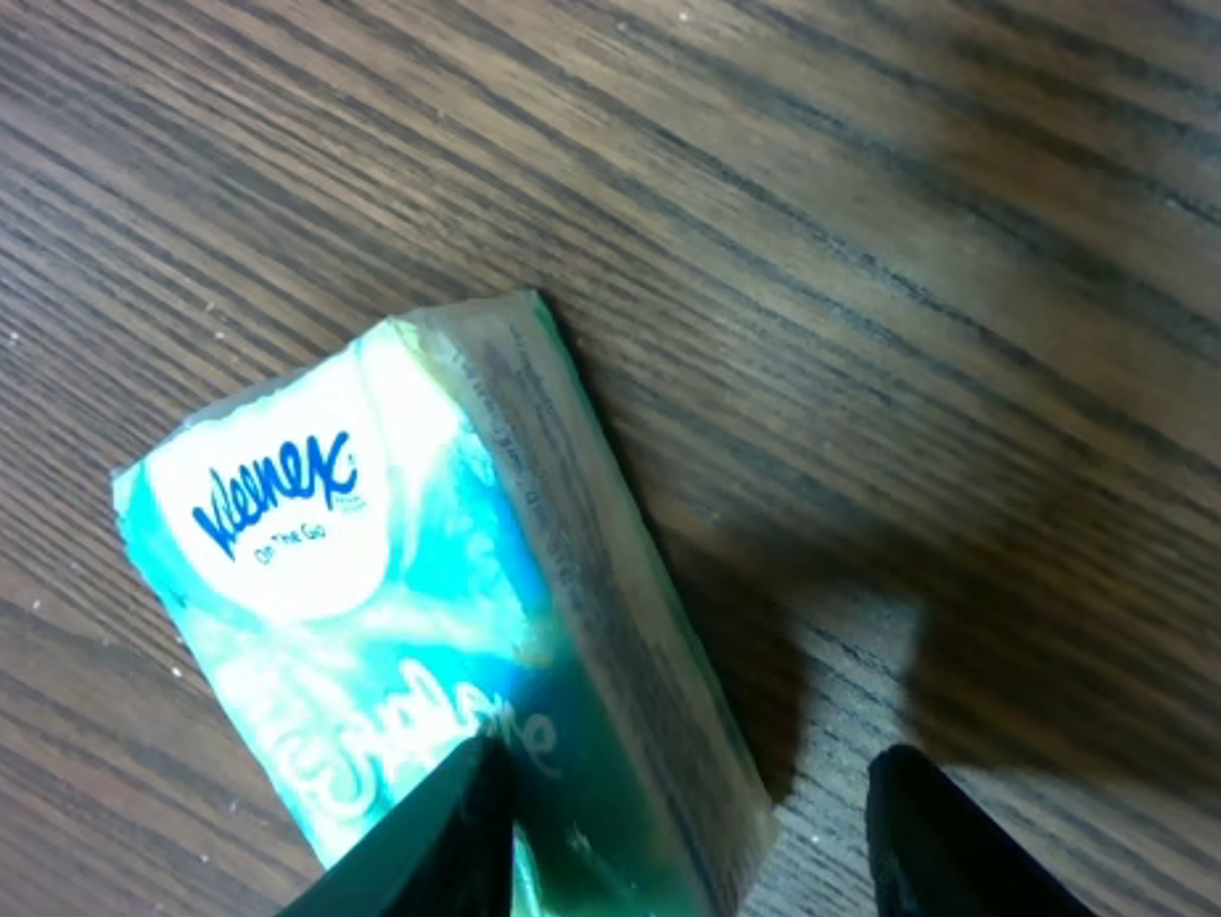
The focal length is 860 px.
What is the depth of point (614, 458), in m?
0.10
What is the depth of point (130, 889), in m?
0.17
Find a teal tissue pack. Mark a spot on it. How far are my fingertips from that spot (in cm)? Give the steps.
Where the fingertips would meet: at (712, 787), depth ~ 9.5 cm
Teal tissue pack: at (395, 558), depth ~ 8.8 cm
Ahead = object depth - fingertip depth = 8.8 - 9.5 = -0.7 cm
Right of the fingertips ~ -3.3 cm
Down from the fingertips ~ -2.6 cm
Distance = sqrt(ahead**2 + right**2 + down**2) = sqrt((-0.7)**2 + (-3.3)**2 + (-2.6)**2) = 4.3 cm
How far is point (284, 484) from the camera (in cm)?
9.1
